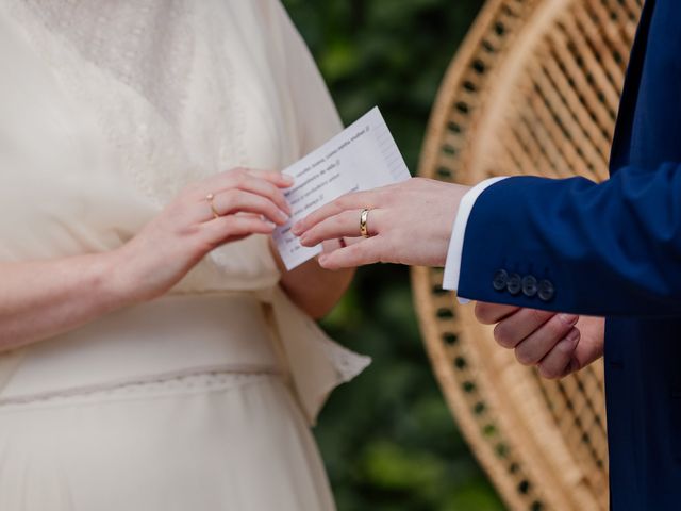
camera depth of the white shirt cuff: 5.5 feet.
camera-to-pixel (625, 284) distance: 5.3 feet.
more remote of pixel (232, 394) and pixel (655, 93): Pixel (232, 394).
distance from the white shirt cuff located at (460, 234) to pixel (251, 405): 1.8 feet.
